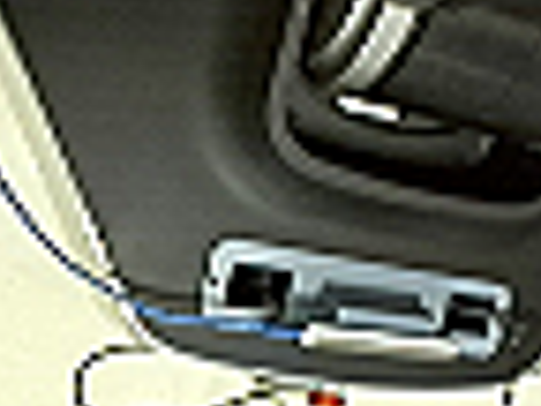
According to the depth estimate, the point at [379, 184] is 0.39 meters from the camera.
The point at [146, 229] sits 0.39 meters from the camera.
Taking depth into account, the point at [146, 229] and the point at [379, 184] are 0.14 meters apart.
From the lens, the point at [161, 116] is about 0.39 meters away.
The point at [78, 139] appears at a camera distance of 0.38 meters.
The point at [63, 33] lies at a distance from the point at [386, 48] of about 0.17 meters.
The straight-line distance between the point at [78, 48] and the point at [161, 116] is 0.05 meters.
